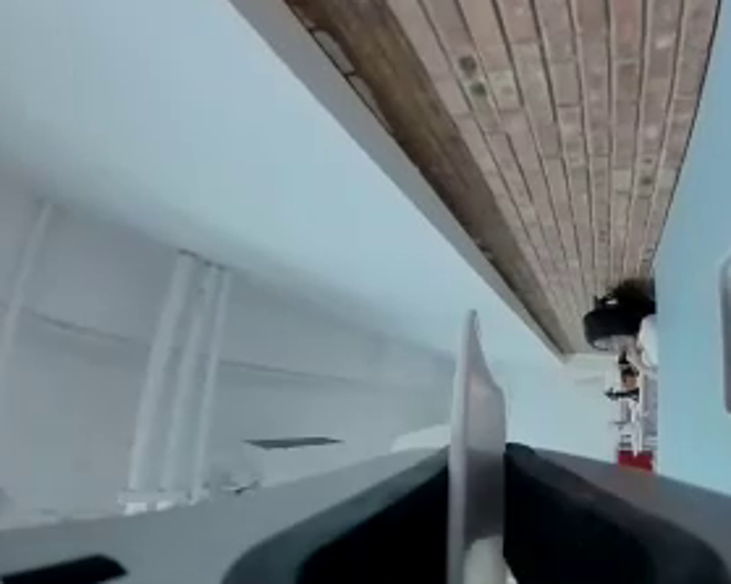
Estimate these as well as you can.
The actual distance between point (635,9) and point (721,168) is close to 299 millimetres.
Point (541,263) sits 1573 millimetres from the camera.
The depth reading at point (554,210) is 1117 millimetres.
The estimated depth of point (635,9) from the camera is 416 millimetres.
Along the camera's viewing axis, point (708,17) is 365 millimetres out.
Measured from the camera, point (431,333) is 3213 millimetres away.
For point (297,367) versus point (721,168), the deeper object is point (297,367).
